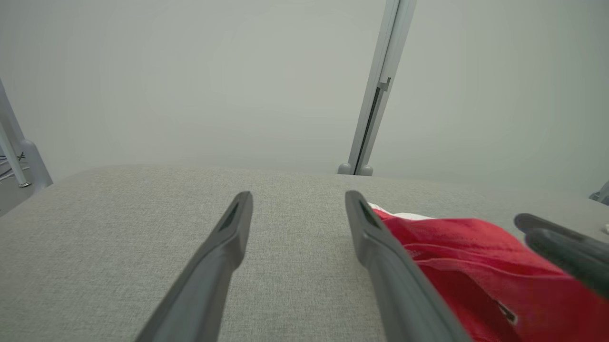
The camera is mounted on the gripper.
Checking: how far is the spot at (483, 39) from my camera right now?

58.3 centimeters

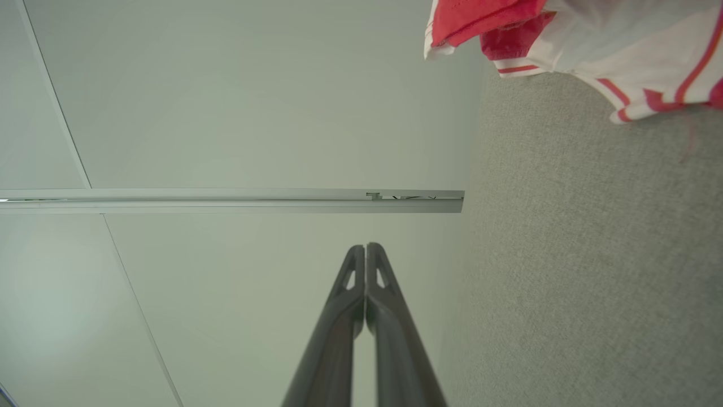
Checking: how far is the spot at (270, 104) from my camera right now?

65.0 centimeters

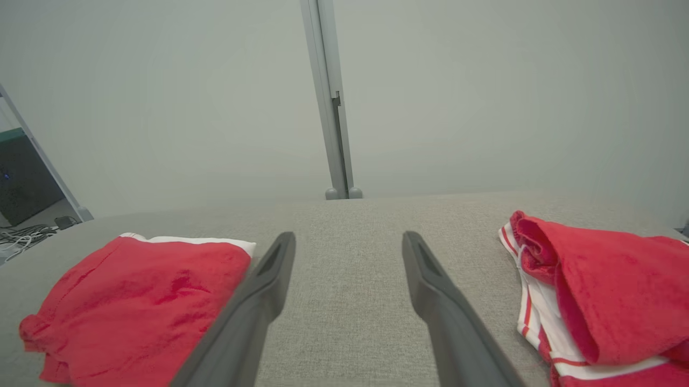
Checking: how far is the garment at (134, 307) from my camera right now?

22.5 centimeters

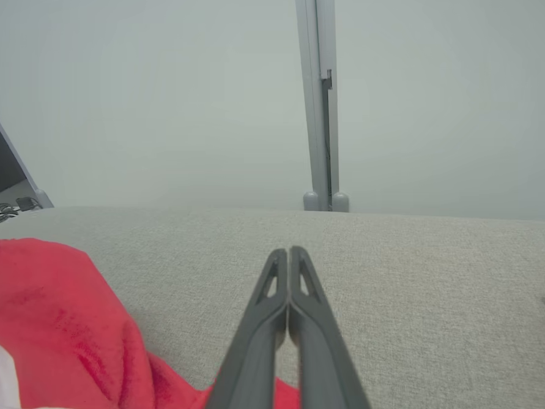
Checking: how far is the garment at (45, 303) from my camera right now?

18.3 centimeters

